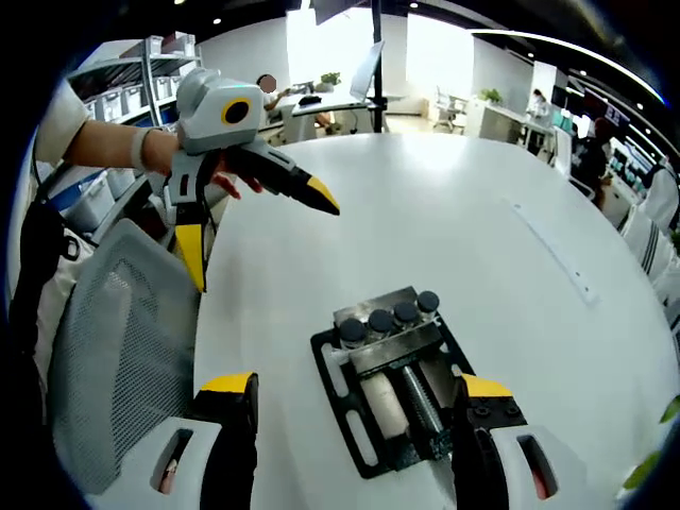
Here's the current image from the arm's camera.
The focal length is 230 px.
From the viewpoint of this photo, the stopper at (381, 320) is 0.168 m away.
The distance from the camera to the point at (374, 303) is 0.200 m.
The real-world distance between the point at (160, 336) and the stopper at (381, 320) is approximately 0.268 m.
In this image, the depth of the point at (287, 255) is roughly 0.300 m.
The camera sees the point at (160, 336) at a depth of 0.200 m.
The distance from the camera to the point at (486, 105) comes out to 2.369 m.
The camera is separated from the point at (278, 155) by 0.206 m.
